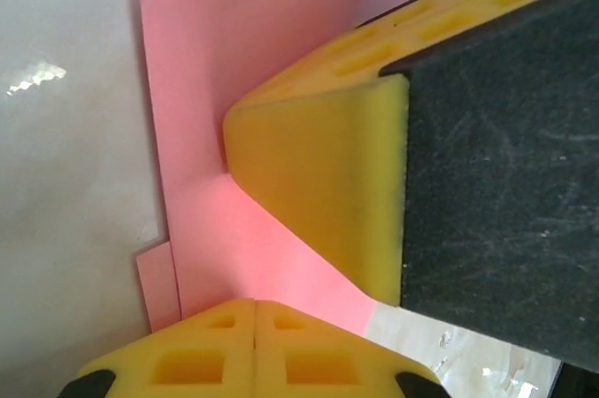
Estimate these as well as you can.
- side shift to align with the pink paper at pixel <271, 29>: Right 0.003 m
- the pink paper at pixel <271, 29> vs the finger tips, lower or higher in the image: Higher
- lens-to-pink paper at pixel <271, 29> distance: 0.095 m
